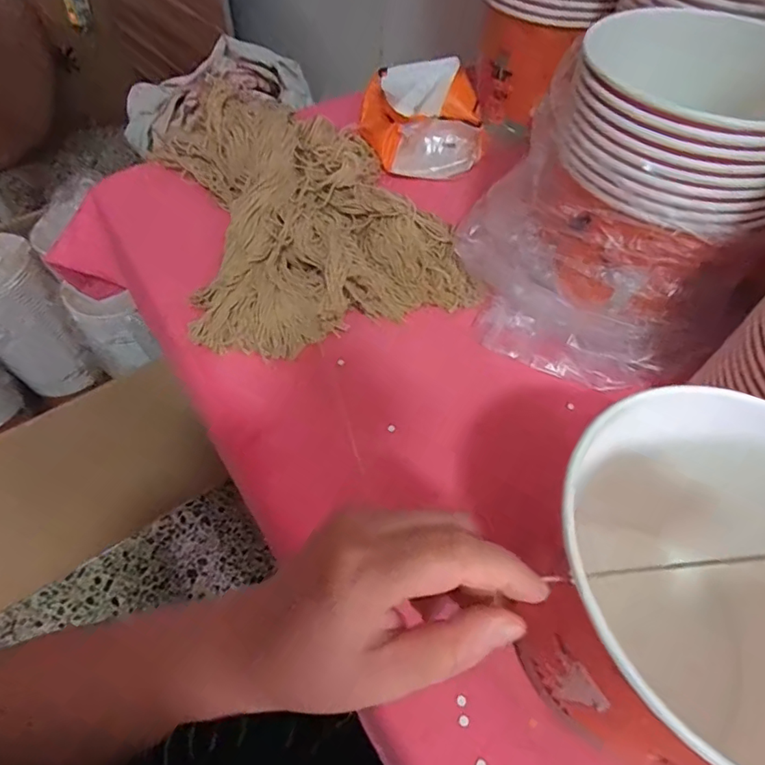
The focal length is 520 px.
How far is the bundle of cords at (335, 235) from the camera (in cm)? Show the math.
Edges: (192, 298), (479, 298)
Actual size ≈ 27.5 cm
Size in the image = 479 - 192 = 287 px
Depth = focal length · actual size / size in the image = 520 · 27.5 / 287 = 49.8 cm
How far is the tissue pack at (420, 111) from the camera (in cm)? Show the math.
Edges: (358, 118), (481, 118)
Actual size ≈ 13.4 cm
Size in the image = 481 - 358 = 123 px
Depth = focal length · actual size / size in the image = 520 · 13.4 / 123 = 56.7 cm
